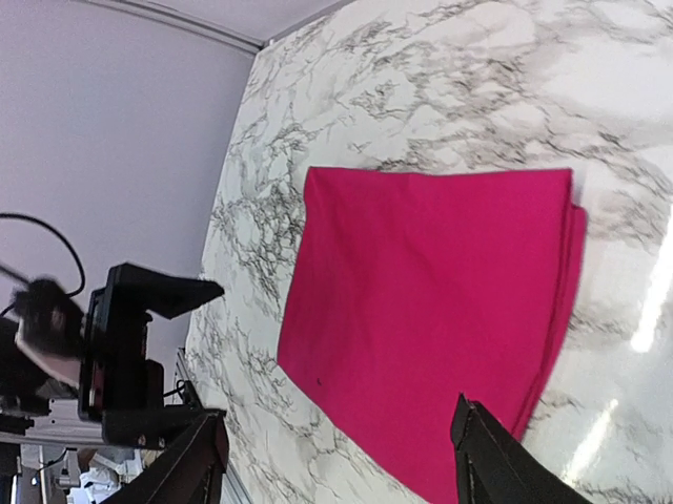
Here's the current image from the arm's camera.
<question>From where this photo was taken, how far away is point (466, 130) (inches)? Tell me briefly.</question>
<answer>From where the picture was taken, point (466, 130) is about 9.8 in away.</answer>
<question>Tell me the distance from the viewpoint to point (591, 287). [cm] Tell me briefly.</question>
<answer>The range from the camera to point (591, 287) is 16.3 cm.</answer>
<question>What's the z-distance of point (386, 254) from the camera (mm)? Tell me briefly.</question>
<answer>The z-distance from the camera to point (386, 254) is 270 mm.</answer>
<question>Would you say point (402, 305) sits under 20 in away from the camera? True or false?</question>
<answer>True.</answer>
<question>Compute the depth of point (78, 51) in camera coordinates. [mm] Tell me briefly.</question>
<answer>Point (78, 51) has a depth from the camera of 537 mm.</answer>
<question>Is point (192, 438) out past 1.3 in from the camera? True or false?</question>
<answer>True.</answer>
